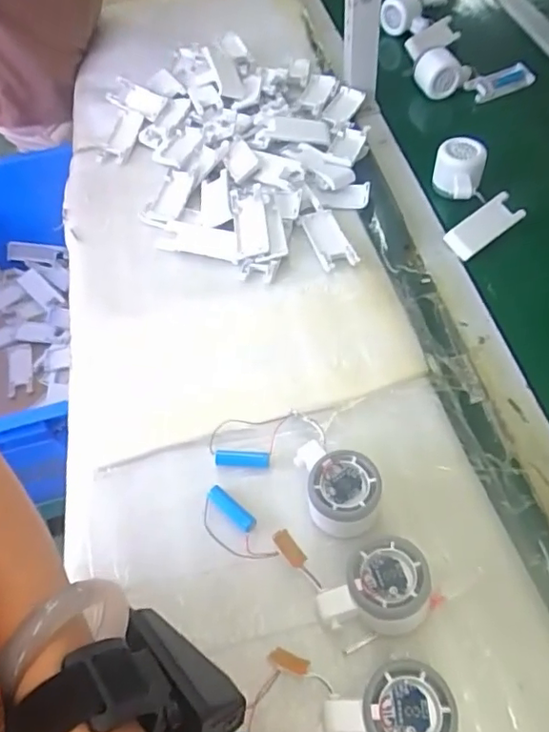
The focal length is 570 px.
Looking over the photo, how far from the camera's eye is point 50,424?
669mm

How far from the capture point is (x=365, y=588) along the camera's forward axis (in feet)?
1.339

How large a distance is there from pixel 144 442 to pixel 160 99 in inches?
21.52

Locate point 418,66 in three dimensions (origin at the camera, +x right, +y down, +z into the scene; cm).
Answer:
(22.9, -47.6, 90.0)

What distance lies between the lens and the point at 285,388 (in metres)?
0.555

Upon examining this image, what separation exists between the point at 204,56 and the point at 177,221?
1.191 feet

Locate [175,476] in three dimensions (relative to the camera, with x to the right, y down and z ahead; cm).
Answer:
(-9.1, 10.1, 52.1)

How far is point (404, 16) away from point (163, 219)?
2.186ft

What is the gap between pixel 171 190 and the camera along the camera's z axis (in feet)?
2.415

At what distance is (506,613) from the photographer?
0.435 metres

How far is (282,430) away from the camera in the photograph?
0.534 m

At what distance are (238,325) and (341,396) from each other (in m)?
0.138

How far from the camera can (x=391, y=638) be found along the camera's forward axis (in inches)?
16.89

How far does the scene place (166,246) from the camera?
0.688 m

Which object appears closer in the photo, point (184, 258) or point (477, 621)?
point (477, 621)

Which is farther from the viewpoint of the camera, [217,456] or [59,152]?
[59,152]

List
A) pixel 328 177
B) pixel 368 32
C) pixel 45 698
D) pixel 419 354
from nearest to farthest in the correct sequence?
pixel 45 698, pixel 419 354, pixel 328 177, pixel 368 32

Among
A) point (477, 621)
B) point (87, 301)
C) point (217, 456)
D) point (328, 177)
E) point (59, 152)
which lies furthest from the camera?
point (59, 152)

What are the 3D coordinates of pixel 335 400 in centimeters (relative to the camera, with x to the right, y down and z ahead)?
(5.9, 3.4, 54.8)

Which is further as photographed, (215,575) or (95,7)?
(95,7)

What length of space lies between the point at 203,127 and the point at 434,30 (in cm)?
50.9

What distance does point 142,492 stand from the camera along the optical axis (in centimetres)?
51.7

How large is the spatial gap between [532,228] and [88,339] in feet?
1.739
